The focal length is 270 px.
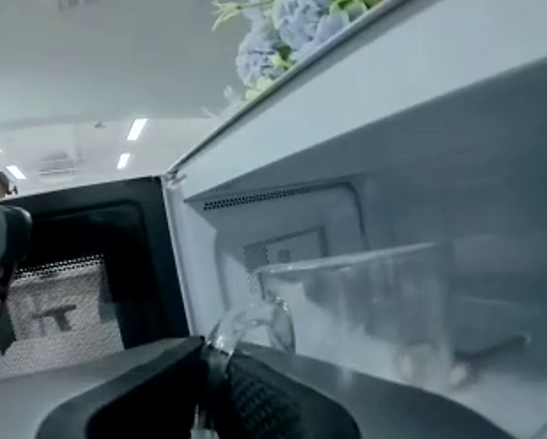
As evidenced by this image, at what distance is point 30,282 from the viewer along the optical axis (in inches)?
6.41

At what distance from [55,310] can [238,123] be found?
214 millimetres

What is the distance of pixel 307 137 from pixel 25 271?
23.4 cm

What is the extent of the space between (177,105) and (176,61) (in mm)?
511

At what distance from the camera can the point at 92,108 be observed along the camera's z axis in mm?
2012

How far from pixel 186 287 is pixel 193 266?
2.0cm

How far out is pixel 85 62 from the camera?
1.903 metres

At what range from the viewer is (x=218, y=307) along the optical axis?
0.810ft

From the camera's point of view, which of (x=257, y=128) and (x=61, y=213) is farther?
(x=61, y=213)

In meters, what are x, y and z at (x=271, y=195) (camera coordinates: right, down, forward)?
(-0.002, -0.025, 0.283)

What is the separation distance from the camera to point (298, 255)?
31.2 cm

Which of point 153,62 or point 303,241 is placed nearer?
point 303,241

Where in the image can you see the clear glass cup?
(370,292)

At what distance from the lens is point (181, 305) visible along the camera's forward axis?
226mm

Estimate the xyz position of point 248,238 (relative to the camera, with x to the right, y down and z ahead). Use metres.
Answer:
(-0.025, 0.019, 0.269)

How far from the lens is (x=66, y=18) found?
1698 mm

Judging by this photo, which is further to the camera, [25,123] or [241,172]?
[25,123]

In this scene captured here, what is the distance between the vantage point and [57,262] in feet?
0.570
